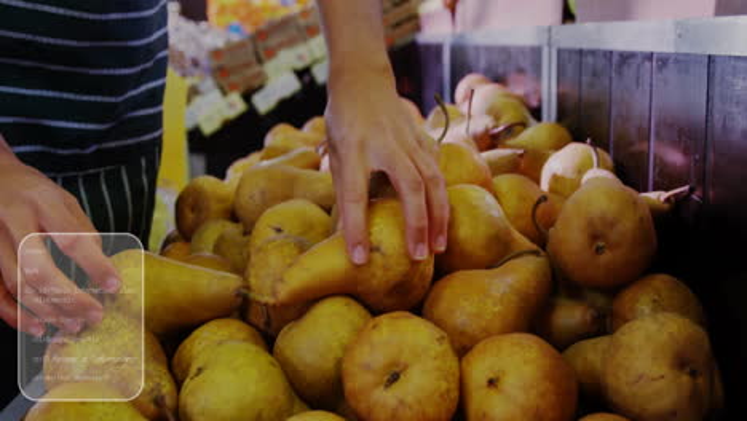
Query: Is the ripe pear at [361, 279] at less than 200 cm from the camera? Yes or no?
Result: Yes
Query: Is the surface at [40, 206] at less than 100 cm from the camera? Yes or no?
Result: Yes
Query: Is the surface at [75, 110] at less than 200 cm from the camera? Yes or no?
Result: Yes
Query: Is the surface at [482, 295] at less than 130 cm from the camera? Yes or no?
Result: Yes
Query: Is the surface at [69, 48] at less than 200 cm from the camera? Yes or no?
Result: Yes
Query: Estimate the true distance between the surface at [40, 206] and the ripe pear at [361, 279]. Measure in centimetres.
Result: 22.5 cm
